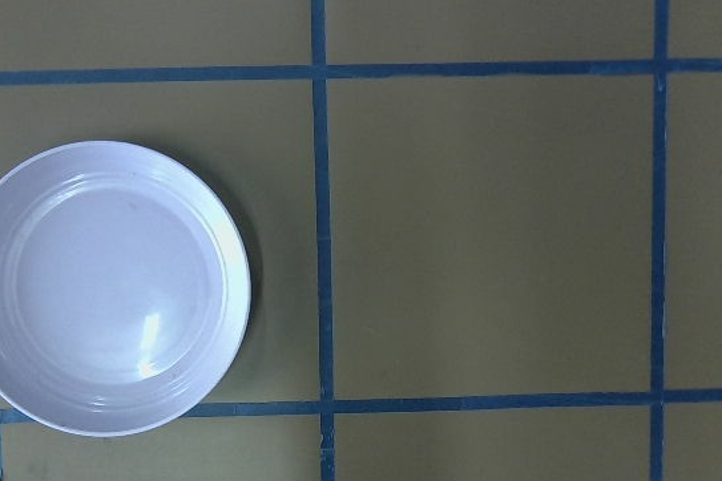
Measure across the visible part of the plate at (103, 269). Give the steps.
Physical span ≈ 19.8 cm
Edge pixels: (101, 141), (101, 435)
Span in pixels = 435 - 141 = 294 px
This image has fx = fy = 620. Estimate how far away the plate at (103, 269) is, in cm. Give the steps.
Distance = focal length · physical span / span in pixels = 620 · 19.8 / 294 = 41.8 cm
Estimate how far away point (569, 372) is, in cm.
44.6
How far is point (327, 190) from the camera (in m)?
0.438
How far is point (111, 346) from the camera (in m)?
0.439
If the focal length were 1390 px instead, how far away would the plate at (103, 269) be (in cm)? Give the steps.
Distance = focal length · physical span / span in pixels = 1390 · 19.8 / 294 = 93.6 cm
